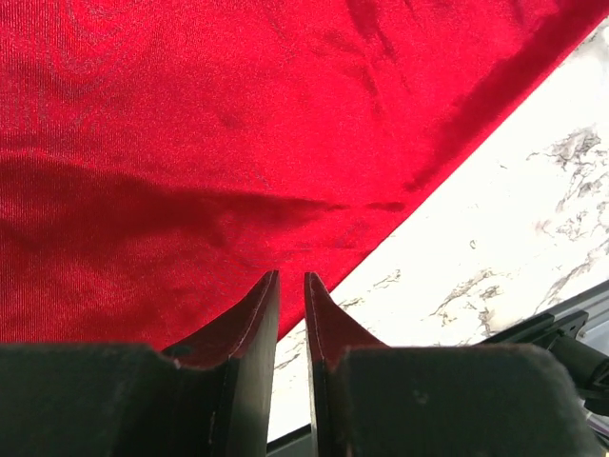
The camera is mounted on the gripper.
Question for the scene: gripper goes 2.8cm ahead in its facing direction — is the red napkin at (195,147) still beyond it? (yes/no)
yes

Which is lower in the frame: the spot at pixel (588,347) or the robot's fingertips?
In the frame, the spot at pixel (588,347) appears lower than the robot's fingertips.

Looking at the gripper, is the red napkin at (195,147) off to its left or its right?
It's left for the red napkin at (195,147).

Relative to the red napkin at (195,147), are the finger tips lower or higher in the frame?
In the frame, the finger tips appear lower than the red napkin at (195,147).

